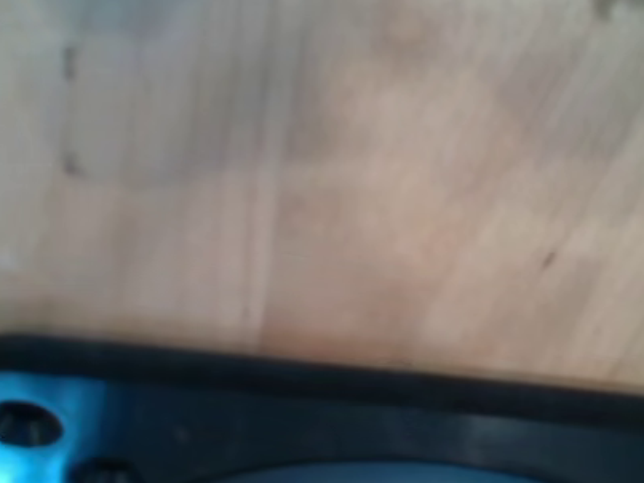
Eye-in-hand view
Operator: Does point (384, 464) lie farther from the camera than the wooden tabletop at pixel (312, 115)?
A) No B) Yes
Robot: B
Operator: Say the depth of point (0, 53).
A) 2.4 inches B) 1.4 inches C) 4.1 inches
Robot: C
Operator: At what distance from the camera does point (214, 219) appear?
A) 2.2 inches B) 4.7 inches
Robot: B
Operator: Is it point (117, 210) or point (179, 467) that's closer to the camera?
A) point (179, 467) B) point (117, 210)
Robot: B
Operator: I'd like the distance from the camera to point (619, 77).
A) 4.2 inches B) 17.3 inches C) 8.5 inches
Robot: A
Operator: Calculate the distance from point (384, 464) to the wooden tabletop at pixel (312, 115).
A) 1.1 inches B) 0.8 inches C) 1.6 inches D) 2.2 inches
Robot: D
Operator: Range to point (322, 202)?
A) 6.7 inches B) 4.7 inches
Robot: B
